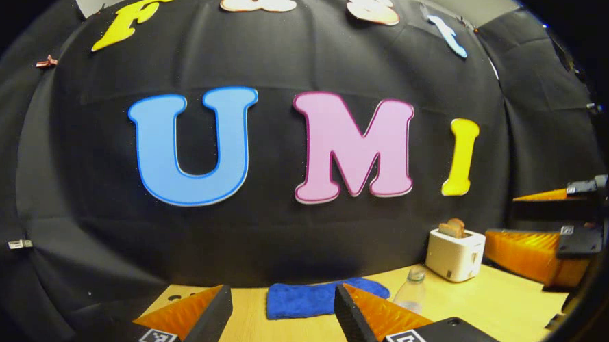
1. Estimate the distance from the camera to the point at x=94, y=236. Roughly is fine.
Depth: 40 centimetres.
2. I'd like the distance from the camera to the point at x=149, y=219. Roughly is fine.
Roughly 46 centimetres from the viewpoint.
3. How far is the point at x=397, y=143 from me, looking through this camera? Roughly is fine.
58 centimetres from the camera.
4. Please report the distance between the lens and the point at x=127, y=305. Roughly is fine.
It's roughly 42 centimetres from the lens.
5. Please report the distance between the lens and the point at x=147, y=290. Roughly is fine.
About 49 centimetres from the camera.
6. So how far away from us is the point at x=166, y=123 in this picture? Roughly is fine.
It's about 44 centimetres away.
7. distance from camera to the point at x=181, y=91? Roughly is fine.
Somewhere near 46 centimetres.
